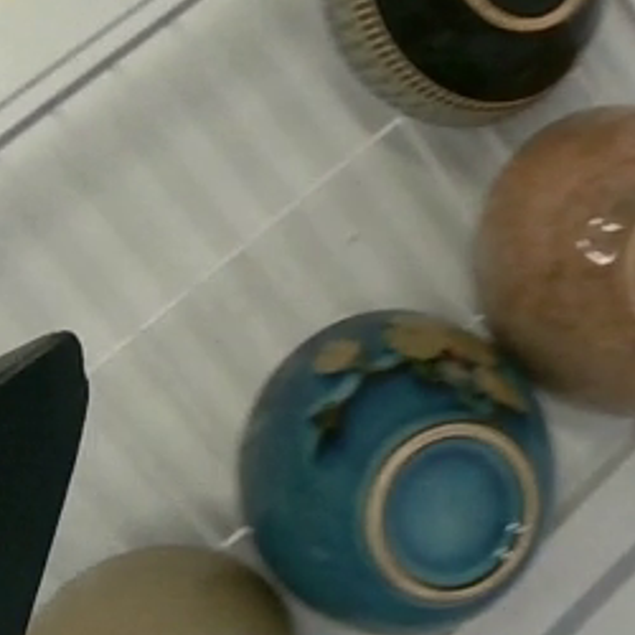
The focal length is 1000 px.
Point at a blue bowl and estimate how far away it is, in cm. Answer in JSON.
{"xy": [394, 455], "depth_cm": 32.6}
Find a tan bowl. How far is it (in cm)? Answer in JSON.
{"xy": [631, 227], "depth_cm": 35.7}
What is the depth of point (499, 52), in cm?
35.1
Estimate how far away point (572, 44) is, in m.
0.365
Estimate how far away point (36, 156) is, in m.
0.394
